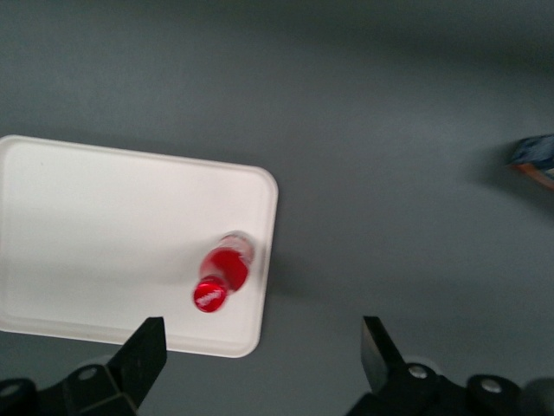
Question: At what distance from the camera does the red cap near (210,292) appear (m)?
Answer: 0.274 m.

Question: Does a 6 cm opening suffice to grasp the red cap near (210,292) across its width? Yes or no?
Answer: Yes.

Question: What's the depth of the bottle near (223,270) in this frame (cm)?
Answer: 31.3 cm.

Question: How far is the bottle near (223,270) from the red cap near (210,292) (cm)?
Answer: 4.0 cm.

